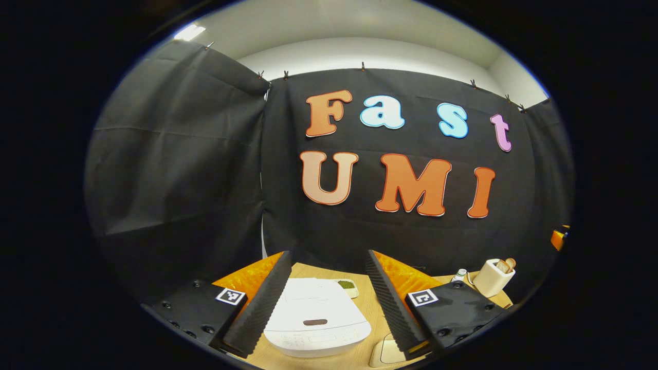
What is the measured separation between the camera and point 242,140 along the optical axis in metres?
0.825

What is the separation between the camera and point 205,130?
57.9cm

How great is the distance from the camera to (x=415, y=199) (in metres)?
0.721

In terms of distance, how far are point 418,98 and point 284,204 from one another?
1.073 meters

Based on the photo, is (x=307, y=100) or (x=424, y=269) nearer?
(x=424, y=269)

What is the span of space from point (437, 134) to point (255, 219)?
118.2 cm

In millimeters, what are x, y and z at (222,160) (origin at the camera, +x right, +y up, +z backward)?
(-543, 152, -702)

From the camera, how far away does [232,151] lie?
76.0cm

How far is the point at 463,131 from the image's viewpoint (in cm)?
61.9

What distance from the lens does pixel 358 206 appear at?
32.35 inches

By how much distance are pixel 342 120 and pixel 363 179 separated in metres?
0.385

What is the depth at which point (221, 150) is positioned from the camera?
2.260 feet

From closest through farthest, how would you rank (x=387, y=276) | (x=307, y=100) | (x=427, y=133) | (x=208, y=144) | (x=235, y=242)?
1. (x=387, y=276)
2. (x=208, y=144)
3. (x=427, y=133)
4. (x=235, y=242)
5. (x=307, y=100)

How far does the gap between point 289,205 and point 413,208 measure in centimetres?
69.5

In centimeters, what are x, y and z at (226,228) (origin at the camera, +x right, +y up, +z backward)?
(-54.9, -25.5, -72.6)

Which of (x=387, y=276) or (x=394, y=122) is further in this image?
(x=394, y=122)

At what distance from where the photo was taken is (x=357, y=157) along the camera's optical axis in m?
0.807

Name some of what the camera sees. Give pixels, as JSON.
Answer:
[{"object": "rice cooker", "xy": [316, 321]}]
